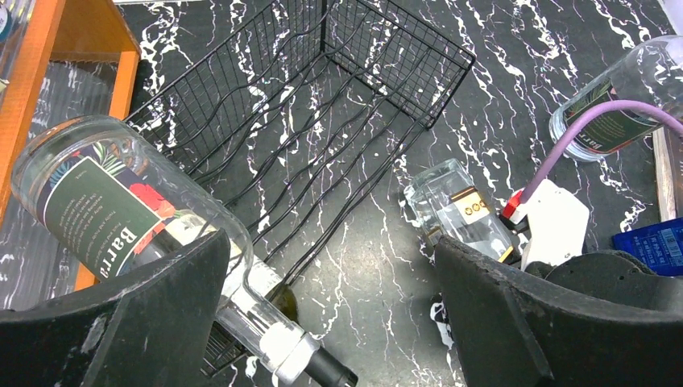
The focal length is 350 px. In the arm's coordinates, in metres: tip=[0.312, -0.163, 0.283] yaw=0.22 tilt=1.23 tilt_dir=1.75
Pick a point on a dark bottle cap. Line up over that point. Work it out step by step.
Dark bottle cap: pixel (325, 370)
Going straight down, the gripper lands at: (309, 291)
Gap right in the image ≈ 0.015 m
Gap up in the image ≈ -0.076 m
Image right, in the arm's axes = (cos(yaw), sin(yaw)) = (cos(0.22), sin(0.22)) = (0.976, 0.218)
Image up, in the arm's axes = (-sin(yaw), cos(yaw)) = (-0.218, 0.976)
Move = gap right × image right + gap up × image up = 0.015 × (0.976, 0.218) + (-0.076) × (-0.218, 0.976) = (0.031, -0.071) m
Goal = tip + move = (0.312, -0.163) + (0.031, -0.071) = (0.343, -0.234) m
Length of the move = √(0.031² + (-0.071)²) = 0.077 m
Lined up already (within 0.02 m)? 0.077 ≥ 0.02, so no
